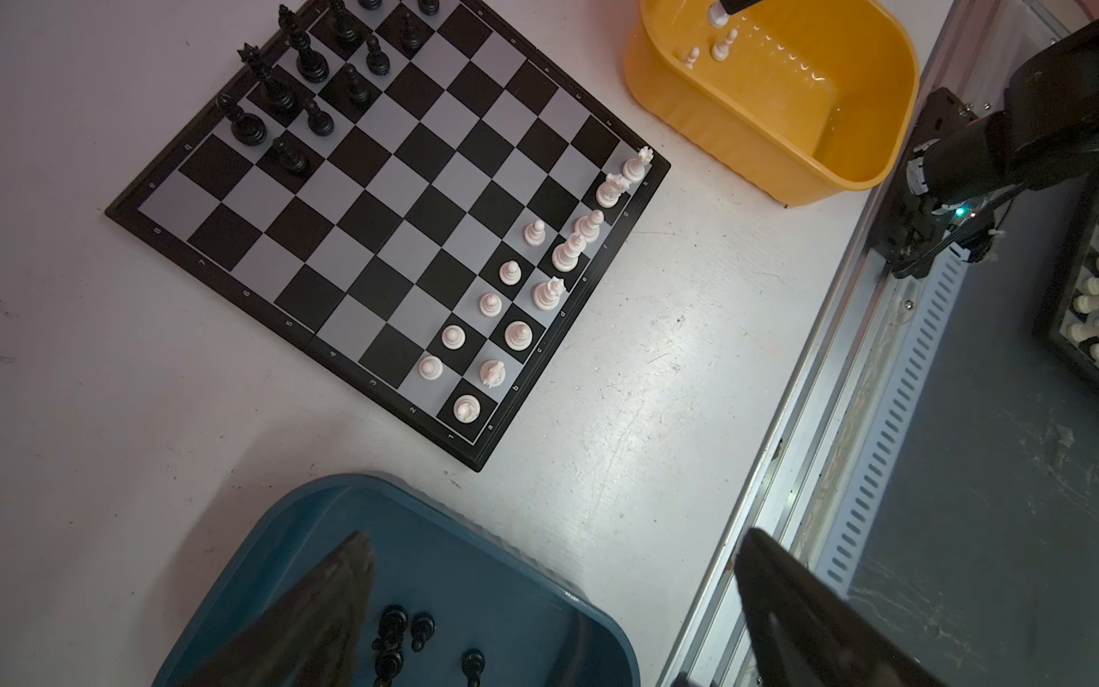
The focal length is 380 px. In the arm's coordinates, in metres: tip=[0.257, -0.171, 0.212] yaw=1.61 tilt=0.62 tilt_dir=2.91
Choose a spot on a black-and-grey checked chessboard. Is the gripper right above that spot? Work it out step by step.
Black-and-grey checked chessboard: pixel (360, 251)
Spot straight below the gripper: (498, 448)
Error right in the picture ≈ -0.098 m
Error up in the picture ≈ 0.130 m
Picture right, in the arm's axes = (cos(yaw), sin(yaw)) = (cos(1.61), sin(1.61)) = (-0.039, 0.999)
Picture up, in the arm's axes = (-sin(yaw), cos(yaw)) = (-0.999, -0.039)
Move = error right × picture right + error up × picture up = -0.098 × (-0.039, 0.999) + 0.130 × (-0.999, -0.039) = (-0.126, -0.103) m
Goal = tip + move = (0.257, -0.171) + (-0.126, -0.103) = (0.131, -0.274) m
Distance to move = √((-0.126)² + (-0.103)²) = 0.163 m
Lined up (within 0.02 m)? 0.163 ≥ 0.02, so no
